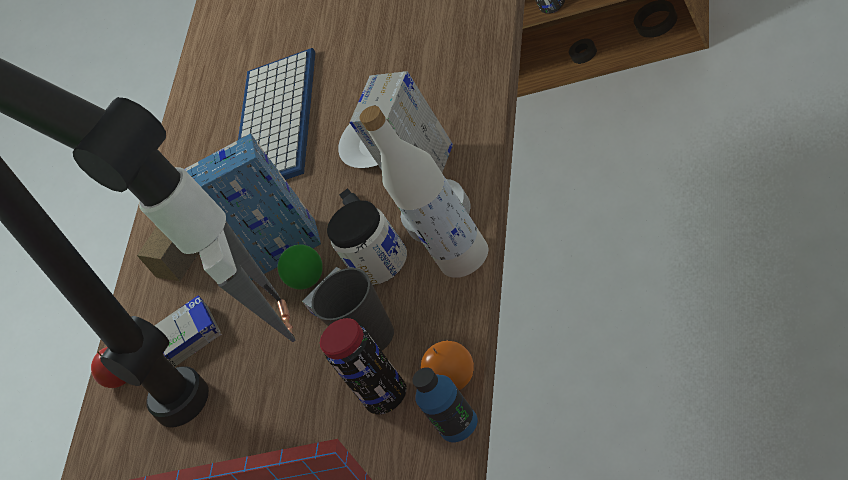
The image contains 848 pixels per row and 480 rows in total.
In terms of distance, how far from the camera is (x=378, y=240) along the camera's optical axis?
7.627ft

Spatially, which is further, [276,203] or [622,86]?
[622,86]

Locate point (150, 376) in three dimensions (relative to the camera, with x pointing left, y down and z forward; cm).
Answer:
(38.7, 19.3, 231.5)

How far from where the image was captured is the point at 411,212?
7.293 ft

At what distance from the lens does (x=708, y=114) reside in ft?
11.483

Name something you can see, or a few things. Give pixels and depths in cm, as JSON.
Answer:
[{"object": "bottle", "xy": [444, 405], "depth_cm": 206.9}, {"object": "cup", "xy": [353, 304], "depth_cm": 230.9}]

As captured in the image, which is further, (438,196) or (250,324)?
(250,324)

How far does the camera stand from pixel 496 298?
2276mm

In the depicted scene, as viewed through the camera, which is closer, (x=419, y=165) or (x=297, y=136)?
(x=419, y=165)

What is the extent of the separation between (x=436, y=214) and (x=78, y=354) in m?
1.913

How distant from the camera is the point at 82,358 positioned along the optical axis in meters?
3.900

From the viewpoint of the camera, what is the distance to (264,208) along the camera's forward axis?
7.957ft

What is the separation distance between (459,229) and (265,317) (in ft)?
1.673

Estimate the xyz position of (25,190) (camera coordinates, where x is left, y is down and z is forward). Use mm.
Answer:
(501, -62, 2057)

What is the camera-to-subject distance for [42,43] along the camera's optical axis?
496.7cm

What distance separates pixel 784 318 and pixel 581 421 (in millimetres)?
427

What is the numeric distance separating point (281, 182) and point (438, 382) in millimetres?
512

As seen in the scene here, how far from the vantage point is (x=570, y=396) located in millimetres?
3164
